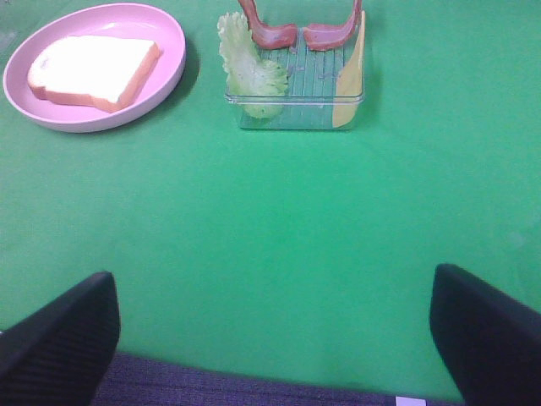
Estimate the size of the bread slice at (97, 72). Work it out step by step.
Physical size ≈ 13.0 cm
Opposite edges: (30, 67), (147, 77)
Apparent size = √((147 - 30)² + (77 - 67)²) = 117 px
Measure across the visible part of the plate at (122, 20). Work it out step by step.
Physical size ≈ 19.5 cm
Opposite edges: (6, 94), (185, 43)
Apparent size = √((185 - 6)² + (94 - 43)²) = 186 px
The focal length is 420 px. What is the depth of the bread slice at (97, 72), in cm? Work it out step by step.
Distance = focal length × physical size / apparent size = 420 × 13.0 / 117 = 46.7 cm
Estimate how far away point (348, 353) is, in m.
0.304
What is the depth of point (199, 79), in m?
0.482
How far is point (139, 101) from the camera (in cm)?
43.2
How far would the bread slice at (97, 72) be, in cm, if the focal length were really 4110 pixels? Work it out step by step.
Distance = focal length × physical size / apparent size = 4110 × 13.0 / 117 = 456.7 cm
